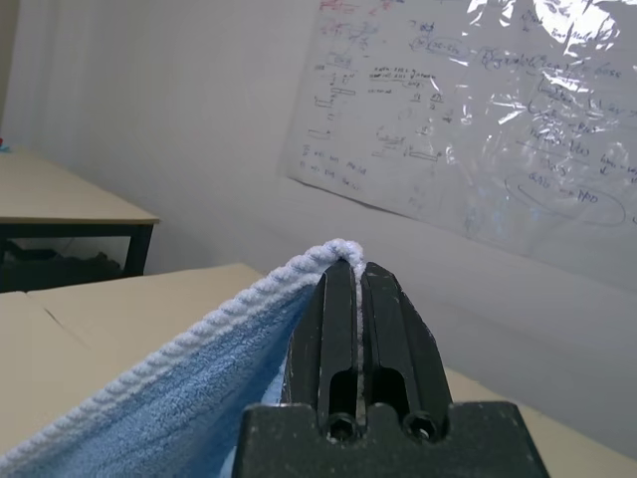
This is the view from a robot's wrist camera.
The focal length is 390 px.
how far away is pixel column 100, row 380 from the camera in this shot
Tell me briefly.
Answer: In this image, the depth of pixel column 100, row 380 is roughly 46.7 cm.
